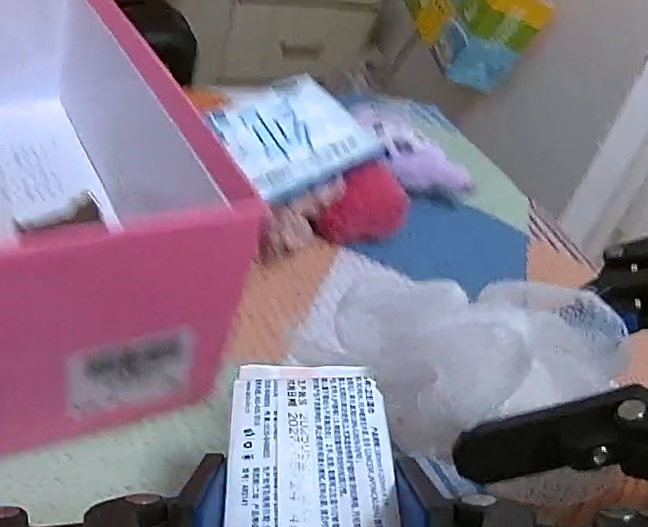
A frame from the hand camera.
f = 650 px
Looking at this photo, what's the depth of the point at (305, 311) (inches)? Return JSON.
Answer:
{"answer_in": 13.5}
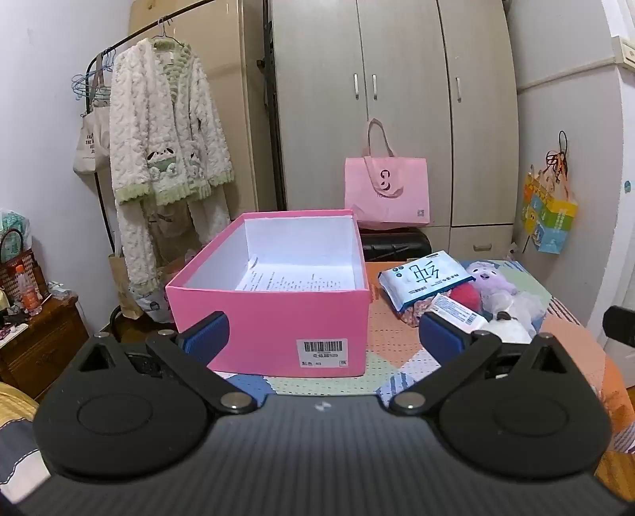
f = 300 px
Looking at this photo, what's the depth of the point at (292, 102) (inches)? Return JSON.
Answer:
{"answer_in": 42.2}
